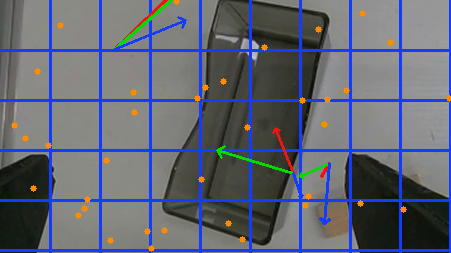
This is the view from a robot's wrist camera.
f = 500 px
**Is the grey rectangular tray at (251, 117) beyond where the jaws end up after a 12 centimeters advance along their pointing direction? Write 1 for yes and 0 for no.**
1

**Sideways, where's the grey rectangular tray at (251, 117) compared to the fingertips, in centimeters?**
right 3.7

